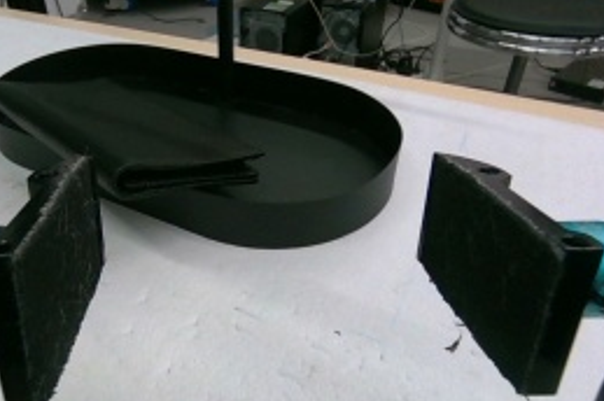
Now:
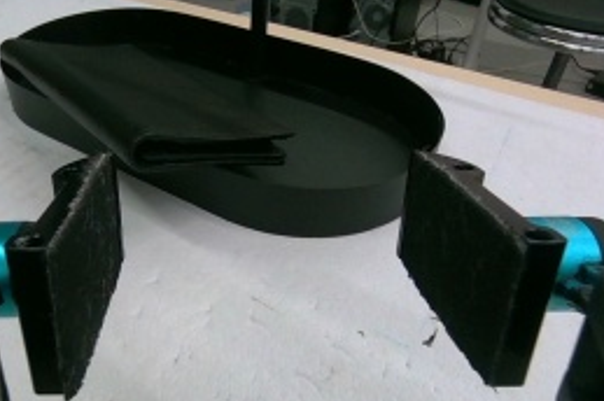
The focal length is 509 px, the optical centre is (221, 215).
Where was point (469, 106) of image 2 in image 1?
[428, 115]
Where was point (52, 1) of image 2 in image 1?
[28, 40]
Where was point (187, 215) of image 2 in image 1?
[170, 236]
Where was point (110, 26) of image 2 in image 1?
[86, 62]
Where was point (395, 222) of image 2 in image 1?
[365, 229]
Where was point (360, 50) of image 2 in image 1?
[324, 69]
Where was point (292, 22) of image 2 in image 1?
[262, 42]
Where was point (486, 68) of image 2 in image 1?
[451, 74]
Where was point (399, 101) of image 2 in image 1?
[362, 115]
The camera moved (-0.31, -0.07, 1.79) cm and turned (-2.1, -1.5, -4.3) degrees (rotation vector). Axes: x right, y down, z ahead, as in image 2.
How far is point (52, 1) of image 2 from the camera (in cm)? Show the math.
Match in image 1: (28, 40)
Lens distortion: small
With the camera's turn undone = (28, 40) rotated by (2.1, 1.5, 4.3) degrees = (55, 7)
Disparity in y = 7 - 1 = 6 px, too small to triangulate
Depth by eye: about 52.2 cm
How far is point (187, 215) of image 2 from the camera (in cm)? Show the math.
Match in image 1: (170, 236)
Lens distortion: small
With the camera's turn undone = (170, 236) rotated by (2.1, 1.5, 4.3) degrees = (183, 214)
Disparity in x = 183 - 187 = -4 px, too small to triangulate
Depth by eye: about 25.7 cm
